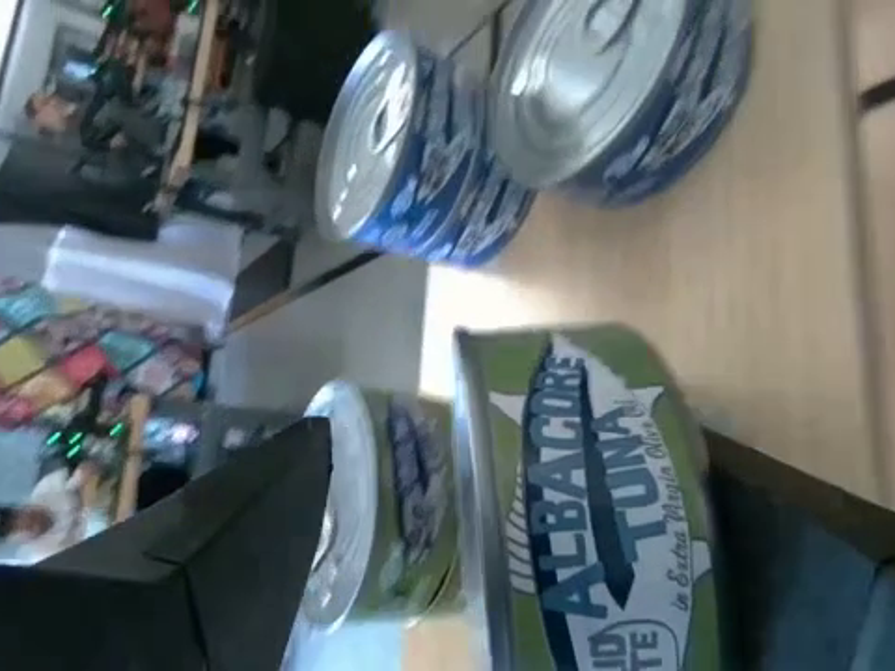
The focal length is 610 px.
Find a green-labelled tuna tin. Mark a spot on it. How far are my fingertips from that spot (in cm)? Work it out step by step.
Where the fingertips would meet: pixel (498, 446), depth ~ 11.0 cm
Green-labelled tuna tin: pixel (390, 532), depth ~ 18.4 cm
Forward = object depth - fingertip depth = 18.4 - 11.0 = 7.4 cm
Right of the fingertips ~ -2.6 cm
Down from the fingertips ~ 3.9 cm
Straight-line distance = sqrt(forward**2 + right**2 + down**2) = sqrt(7.4**2 + (-2.6)**2 + 3.9**2) = 8.8 cm
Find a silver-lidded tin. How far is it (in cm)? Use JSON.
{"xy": [621, 71], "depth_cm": 16.9}
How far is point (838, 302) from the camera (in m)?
0.143
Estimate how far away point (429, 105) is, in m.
0.221
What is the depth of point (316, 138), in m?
3.783
